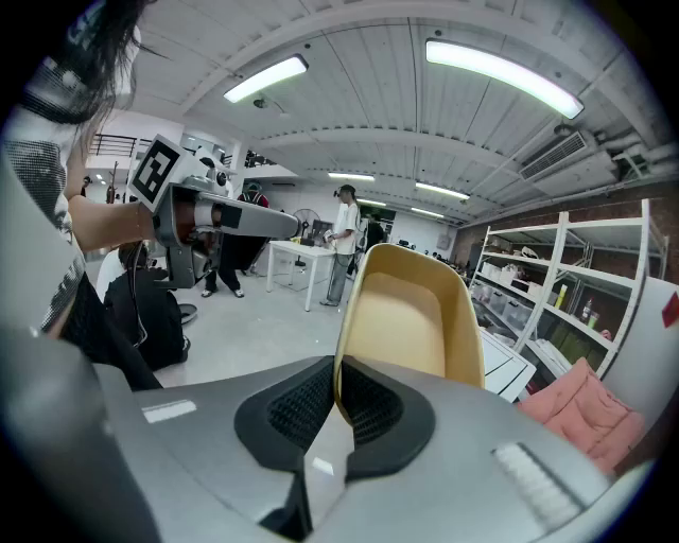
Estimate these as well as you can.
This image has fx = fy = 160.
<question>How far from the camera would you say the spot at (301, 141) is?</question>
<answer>8.9 feet</answer>
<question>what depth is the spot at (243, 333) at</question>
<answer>4.6 feet</answer>
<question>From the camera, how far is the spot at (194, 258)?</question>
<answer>0.4 feet</answer>
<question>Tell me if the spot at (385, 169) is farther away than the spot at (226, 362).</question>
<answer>Yes</answer>
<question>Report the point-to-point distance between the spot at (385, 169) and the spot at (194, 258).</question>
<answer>14.9 feet</answer>
